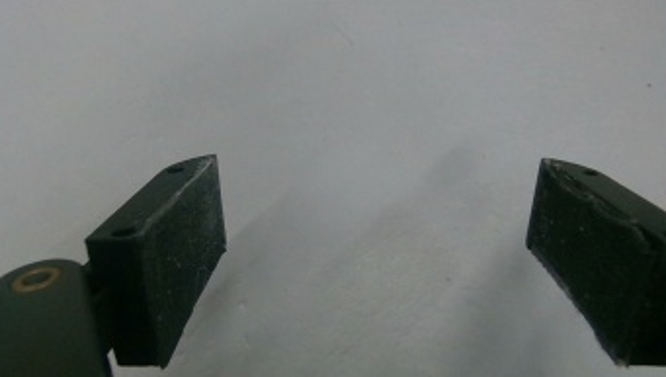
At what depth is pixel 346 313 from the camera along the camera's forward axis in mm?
116

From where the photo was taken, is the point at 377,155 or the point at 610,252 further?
the point at 377,155

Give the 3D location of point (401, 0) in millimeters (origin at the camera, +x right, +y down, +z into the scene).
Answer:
(26, -70, 157)

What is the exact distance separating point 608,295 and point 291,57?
0.116 m

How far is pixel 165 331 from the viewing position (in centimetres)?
7.7

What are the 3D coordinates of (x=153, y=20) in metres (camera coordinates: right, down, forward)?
(-0.063, -0.059, 0.151)

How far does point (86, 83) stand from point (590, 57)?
0.572 ft

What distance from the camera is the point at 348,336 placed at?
0.373ft

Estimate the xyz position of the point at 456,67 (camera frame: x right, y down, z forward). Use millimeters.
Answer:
(43, -42, 147)

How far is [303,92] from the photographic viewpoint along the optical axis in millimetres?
141

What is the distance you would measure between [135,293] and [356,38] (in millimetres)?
113

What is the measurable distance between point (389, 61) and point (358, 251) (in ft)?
0.223

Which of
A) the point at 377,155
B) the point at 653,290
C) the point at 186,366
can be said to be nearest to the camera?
the point at 653,290

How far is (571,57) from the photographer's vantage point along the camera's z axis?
0.490 feet

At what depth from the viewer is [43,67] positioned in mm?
143

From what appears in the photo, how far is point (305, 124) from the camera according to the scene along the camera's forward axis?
0.450 ft

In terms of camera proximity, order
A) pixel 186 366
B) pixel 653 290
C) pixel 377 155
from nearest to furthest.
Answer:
pixel 653 290, pixel 186 366, pixel 377 155

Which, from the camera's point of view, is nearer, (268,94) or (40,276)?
(40,276)

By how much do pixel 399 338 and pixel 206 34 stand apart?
0.388 ft

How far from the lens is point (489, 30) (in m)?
0.153

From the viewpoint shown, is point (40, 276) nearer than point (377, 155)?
Yes

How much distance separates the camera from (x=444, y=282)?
0.392 ft

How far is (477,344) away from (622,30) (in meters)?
0.130
